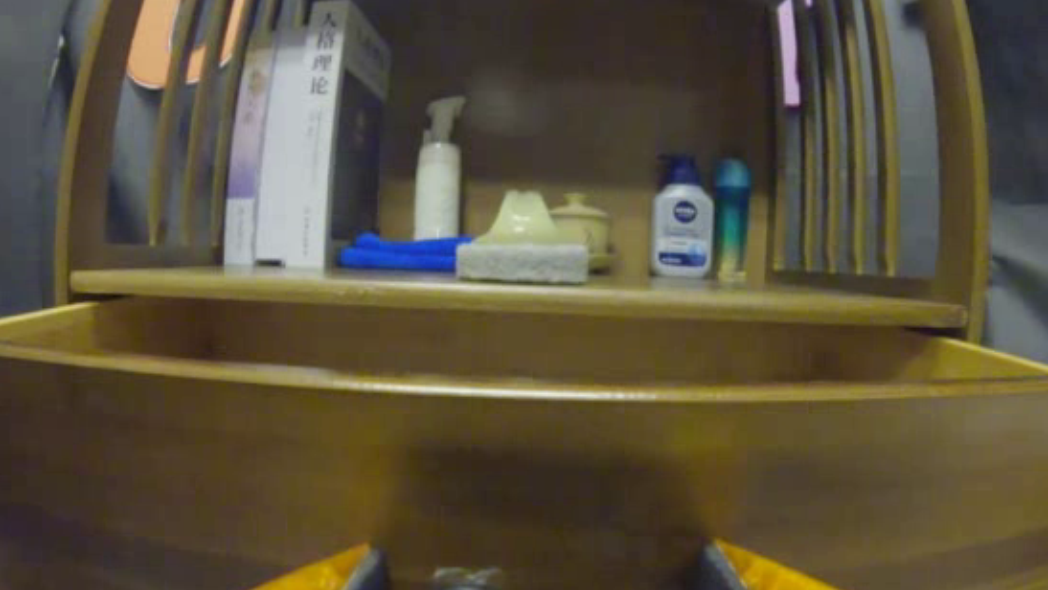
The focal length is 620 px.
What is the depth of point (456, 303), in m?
0.290
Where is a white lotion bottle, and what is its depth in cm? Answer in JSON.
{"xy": [443, 159], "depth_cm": 57.7}
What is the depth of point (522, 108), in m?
0.621
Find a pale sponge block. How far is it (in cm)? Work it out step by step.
Position in the image: (485, 261)
Edge pixels: (456, 262), (589, 262)
Size in the image = 589 - 456 = 133 px
Physical size: about 7.1 cm
Distance = focal length * physical size / size in the image = 620 * 7.1 / 133 = 33.1 cm
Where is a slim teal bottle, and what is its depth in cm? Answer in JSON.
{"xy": [732, 188], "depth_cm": 60.7}
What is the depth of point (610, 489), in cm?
14.4
